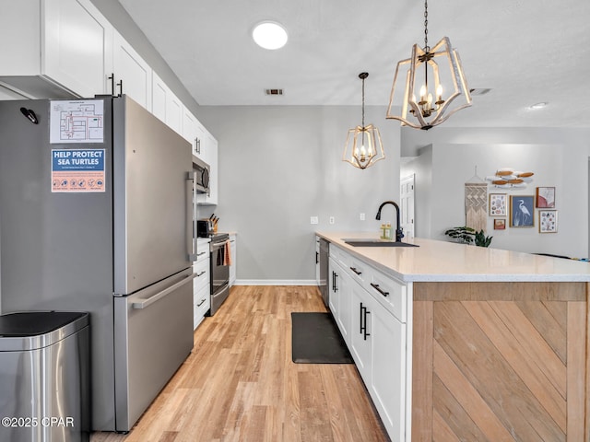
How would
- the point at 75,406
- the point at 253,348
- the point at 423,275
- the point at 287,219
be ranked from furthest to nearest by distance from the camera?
the point at 287,219 > the point at 253,348 > the point at 75,406 > the point at 423,275

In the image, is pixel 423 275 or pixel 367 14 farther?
pixel 367 14

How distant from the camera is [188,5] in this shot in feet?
7.89

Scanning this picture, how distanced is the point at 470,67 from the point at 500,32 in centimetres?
67

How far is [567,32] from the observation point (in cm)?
279

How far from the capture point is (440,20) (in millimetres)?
2588

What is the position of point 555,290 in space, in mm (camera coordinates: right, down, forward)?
(996, 266, 1072)

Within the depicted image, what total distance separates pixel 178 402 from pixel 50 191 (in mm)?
1338

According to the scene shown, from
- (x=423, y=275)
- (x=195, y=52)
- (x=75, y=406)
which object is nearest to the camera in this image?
(x=423, y=275)

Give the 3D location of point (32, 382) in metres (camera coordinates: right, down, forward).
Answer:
(-1.04, 0.64, 1.11)

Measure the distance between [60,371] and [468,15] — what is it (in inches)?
151

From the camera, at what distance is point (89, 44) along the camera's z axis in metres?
1.65

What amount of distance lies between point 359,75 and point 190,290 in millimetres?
3181

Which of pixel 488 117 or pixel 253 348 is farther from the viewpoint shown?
pixel 488 117

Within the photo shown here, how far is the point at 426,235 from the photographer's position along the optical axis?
537 cm

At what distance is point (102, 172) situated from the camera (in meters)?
1.38

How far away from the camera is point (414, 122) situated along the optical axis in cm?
567

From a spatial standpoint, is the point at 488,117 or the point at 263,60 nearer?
the point at 263,60

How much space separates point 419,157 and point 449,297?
5.10 meters

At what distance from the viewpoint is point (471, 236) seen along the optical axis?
5.03 meters

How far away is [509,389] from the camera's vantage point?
3.53ft

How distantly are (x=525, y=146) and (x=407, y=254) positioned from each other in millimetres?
5374

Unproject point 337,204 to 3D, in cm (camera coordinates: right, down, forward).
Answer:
(69, -26, 452)
